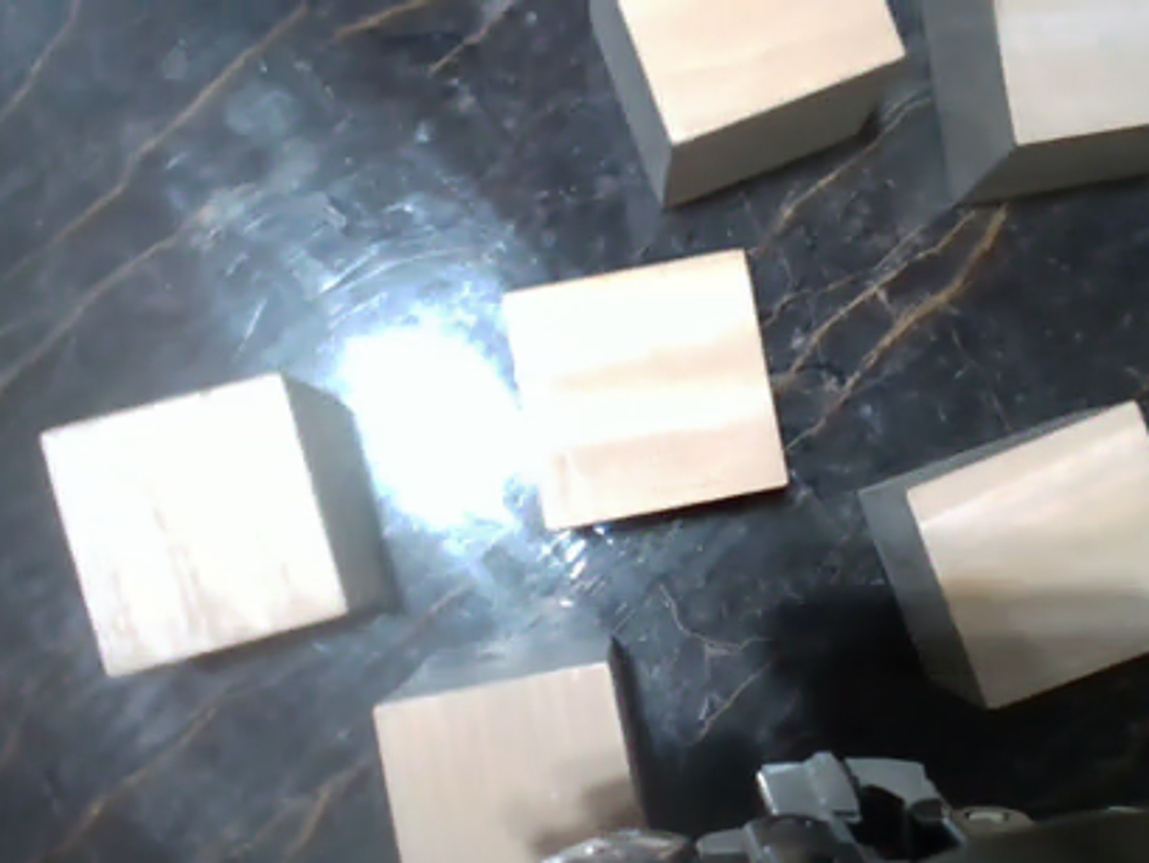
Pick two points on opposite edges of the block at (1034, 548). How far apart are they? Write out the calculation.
Physical size ≈ 6.0 cm
Edges: (996, 444), (1081, 676)
Size in the image = √((1081 - 996)² + (676 - 444)²) = 247 px
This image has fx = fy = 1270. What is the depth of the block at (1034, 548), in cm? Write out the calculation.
Depth = focal length · physical size / size in the image = 1270 · 6.0 / 247 = 30.9 cm
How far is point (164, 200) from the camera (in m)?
0.359
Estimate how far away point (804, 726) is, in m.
0.365
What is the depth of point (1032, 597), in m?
0.309
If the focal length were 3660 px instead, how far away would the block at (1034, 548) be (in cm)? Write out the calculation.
Depth = focal length · physical size / size in the image = 3660 · 6.0 / 247 = 88.9 cm
